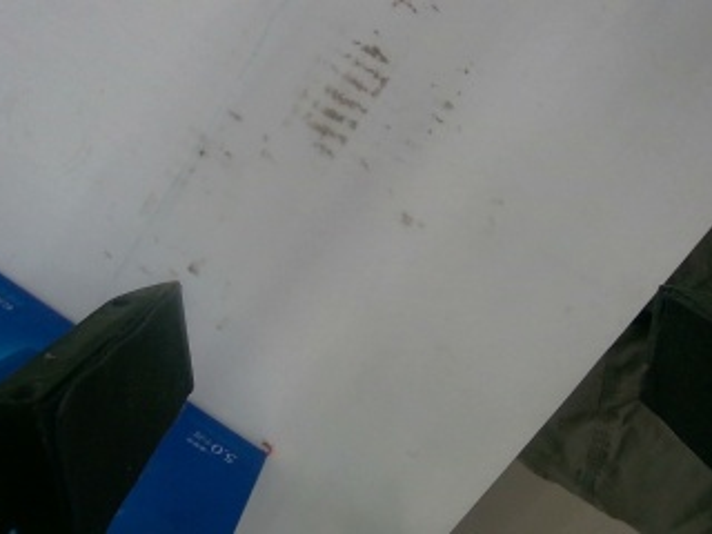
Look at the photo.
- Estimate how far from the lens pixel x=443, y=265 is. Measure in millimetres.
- Roughly 315 mm from the viewpoint.
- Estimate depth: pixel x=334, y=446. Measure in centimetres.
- 33.8 cm or so.
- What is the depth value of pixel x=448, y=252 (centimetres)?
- 31.3 cm or so.
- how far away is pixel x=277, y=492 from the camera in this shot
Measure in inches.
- 13.6 in from the camera.
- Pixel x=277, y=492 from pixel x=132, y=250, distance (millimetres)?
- I'd say 198 mm.
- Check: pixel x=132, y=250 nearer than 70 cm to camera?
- yep
